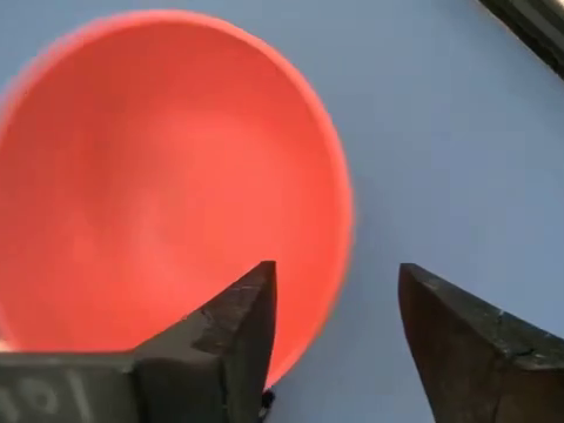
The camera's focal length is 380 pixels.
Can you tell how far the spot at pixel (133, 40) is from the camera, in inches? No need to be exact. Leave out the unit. 6
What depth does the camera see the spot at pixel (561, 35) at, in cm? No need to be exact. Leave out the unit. 23
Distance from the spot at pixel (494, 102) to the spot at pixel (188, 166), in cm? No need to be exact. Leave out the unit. 20
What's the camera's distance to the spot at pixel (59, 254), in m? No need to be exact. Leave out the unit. 0.19
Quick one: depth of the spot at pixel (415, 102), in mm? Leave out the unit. 250
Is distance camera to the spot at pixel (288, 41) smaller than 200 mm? no
